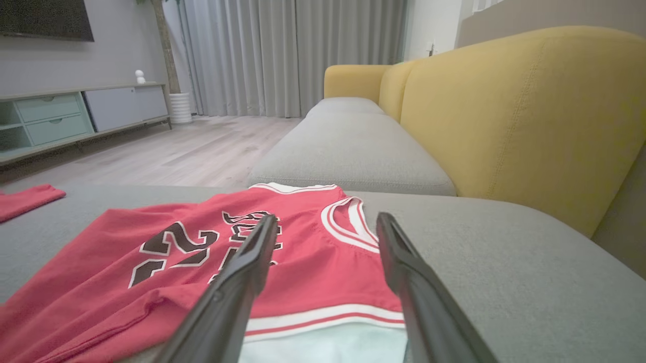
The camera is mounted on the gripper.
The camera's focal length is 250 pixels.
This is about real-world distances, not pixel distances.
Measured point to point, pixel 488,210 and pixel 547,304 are 20.1 cm apart.
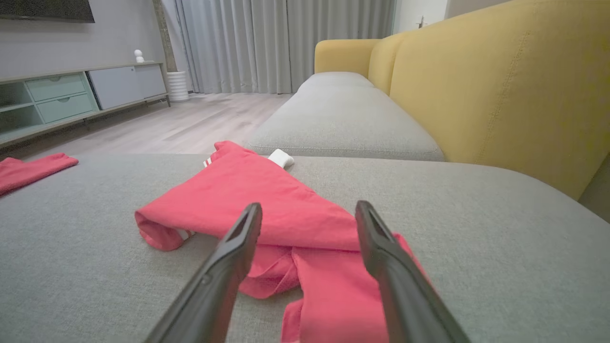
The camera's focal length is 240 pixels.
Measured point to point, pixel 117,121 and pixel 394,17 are 339.3 cm apart.
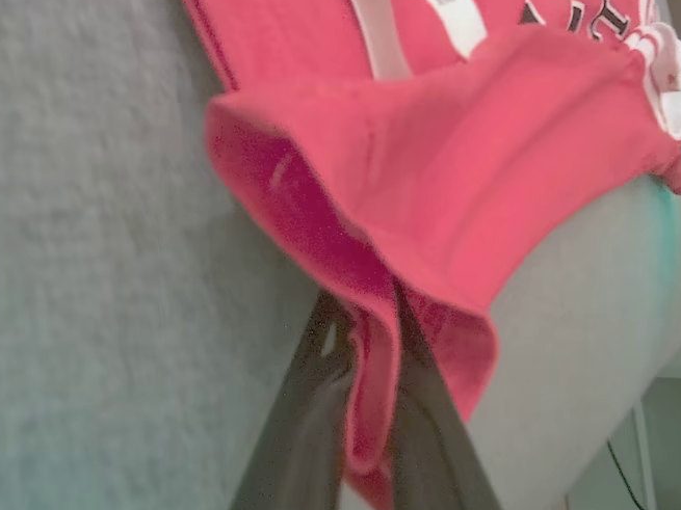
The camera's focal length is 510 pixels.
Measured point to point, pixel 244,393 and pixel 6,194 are 6.1 cm apart.
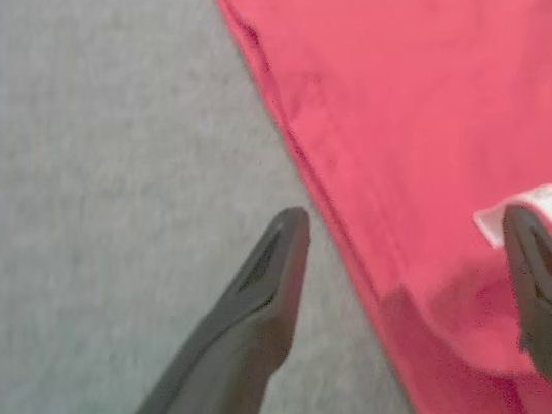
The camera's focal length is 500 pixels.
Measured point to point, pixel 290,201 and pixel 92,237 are 5.0 cm apart.
